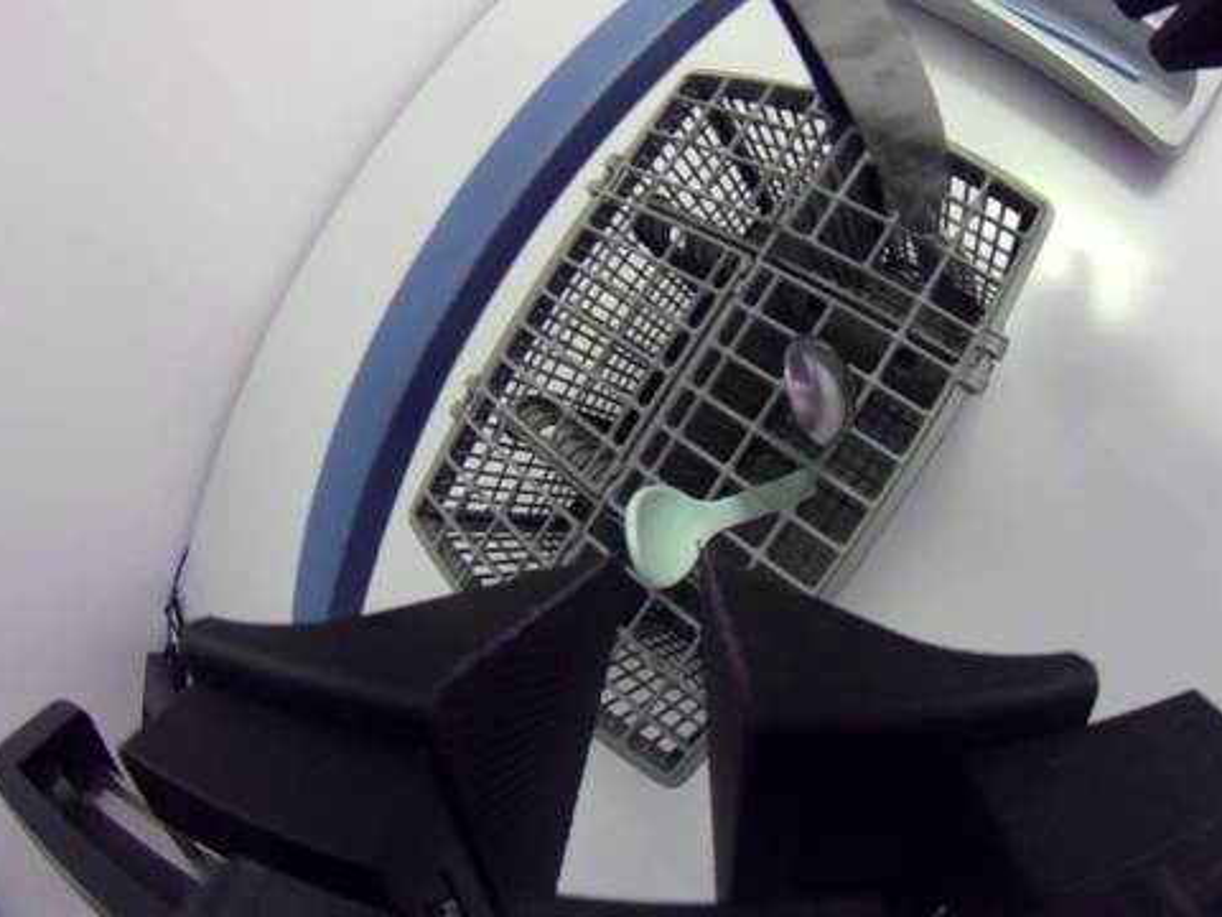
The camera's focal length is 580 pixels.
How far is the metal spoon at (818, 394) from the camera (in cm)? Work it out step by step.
Actual size ≈ 2.6 cm
Opposite edges: (806, 338), (829, 442)
Size in pixels = √((829 - 806)² + (442 - 338)²) = 107 px
Depth = focal length × actual size / size in pixels = 580 × 2.6 / 107 = 14.1 cm
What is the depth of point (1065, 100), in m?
0.251
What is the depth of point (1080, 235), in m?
0.241
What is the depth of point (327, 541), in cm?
9.1
